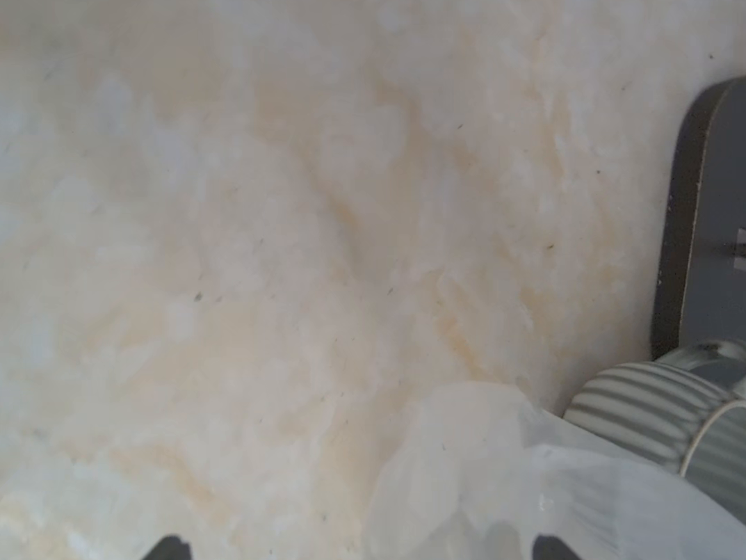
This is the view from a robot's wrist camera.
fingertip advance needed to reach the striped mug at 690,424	10 centimetres
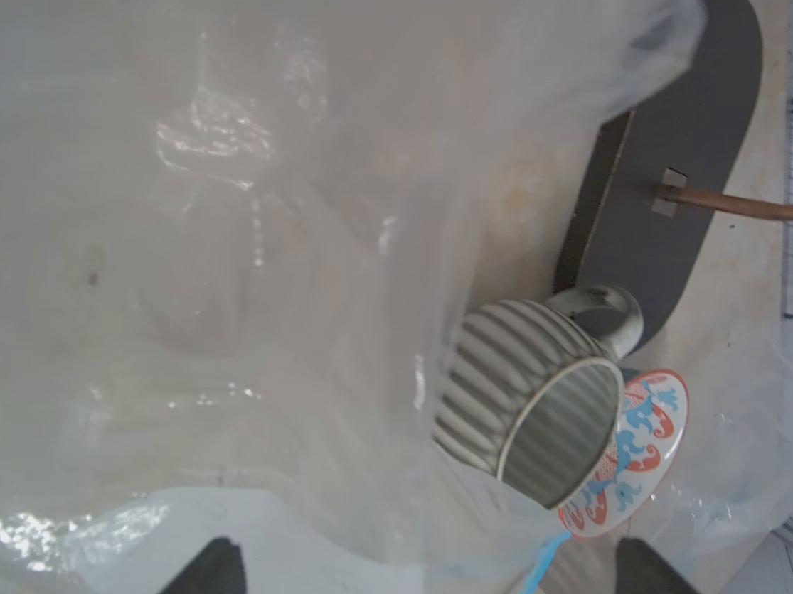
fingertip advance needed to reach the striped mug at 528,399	10 centimetres
